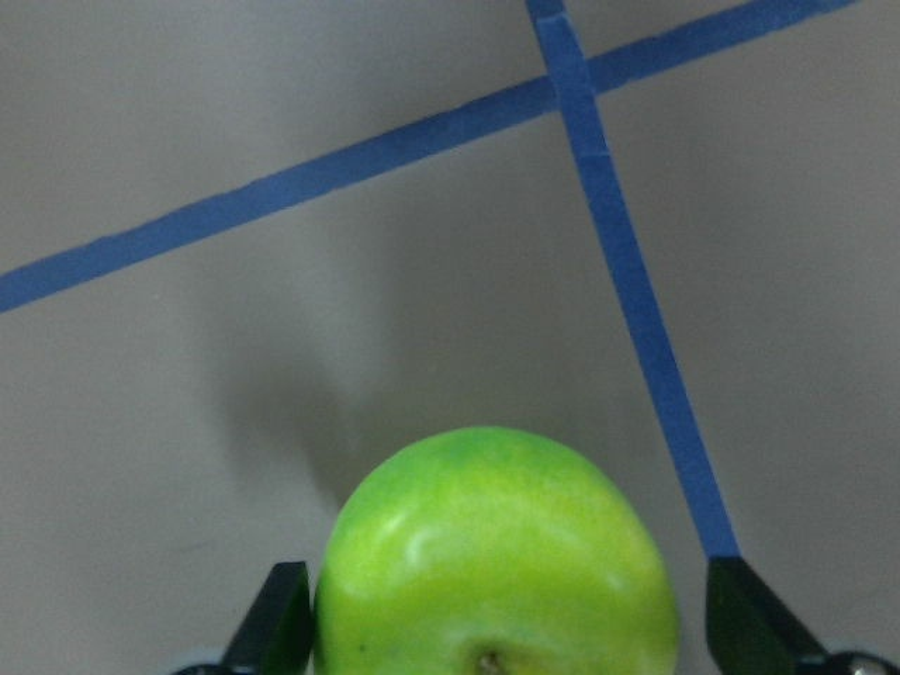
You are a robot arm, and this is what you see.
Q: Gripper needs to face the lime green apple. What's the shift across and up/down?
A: 0.2 inches left, 0.6 inches up
